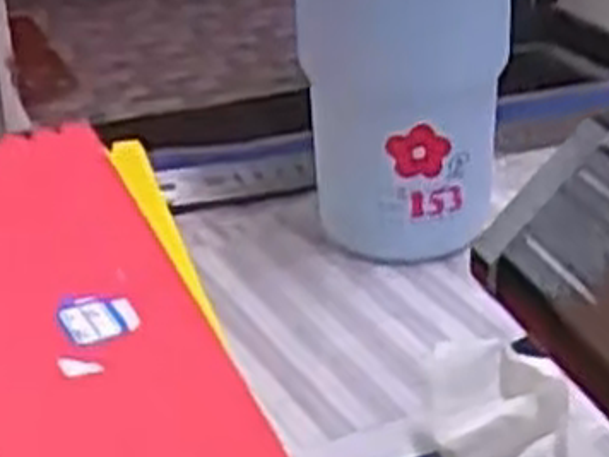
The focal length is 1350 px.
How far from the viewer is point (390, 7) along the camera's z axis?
1.582 feet

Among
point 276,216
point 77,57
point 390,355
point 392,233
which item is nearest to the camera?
point 390,355

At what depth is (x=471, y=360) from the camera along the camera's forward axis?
428mm

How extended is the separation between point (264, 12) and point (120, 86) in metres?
0.452

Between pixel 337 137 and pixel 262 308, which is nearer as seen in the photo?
pixel 262 308

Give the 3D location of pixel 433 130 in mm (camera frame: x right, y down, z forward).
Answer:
(49, -37, 512)

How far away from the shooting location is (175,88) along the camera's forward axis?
249.3cm

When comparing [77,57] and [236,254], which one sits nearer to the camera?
[236,254]

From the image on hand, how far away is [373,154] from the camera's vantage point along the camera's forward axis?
1.738 ft

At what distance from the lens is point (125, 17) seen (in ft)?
8.502

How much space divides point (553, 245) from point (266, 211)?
0.356m

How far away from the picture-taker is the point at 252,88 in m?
2.504

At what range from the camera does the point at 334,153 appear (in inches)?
22.39

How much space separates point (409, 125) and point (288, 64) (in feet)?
6.483

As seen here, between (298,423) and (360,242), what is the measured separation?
0.131m

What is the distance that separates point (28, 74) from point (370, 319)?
1897mm

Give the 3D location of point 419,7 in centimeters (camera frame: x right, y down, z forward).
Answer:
(4.2, -8.0, 48.5)

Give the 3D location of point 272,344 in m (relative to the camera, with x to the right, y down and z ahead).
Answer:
(-0.011, 0.042, 0.482)

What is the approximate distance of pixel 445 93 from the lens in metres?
0.502

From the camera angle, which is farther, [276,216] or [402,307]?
[276,216]

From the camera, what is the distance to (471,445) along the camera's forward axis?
0.416 m

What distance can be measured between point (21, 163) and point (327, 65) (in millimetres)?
134

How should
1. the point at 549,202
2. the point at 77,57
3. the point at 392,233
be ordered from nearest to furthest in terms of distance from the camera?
the point at 549,202 < the point at 392,233 < the point at 77,57
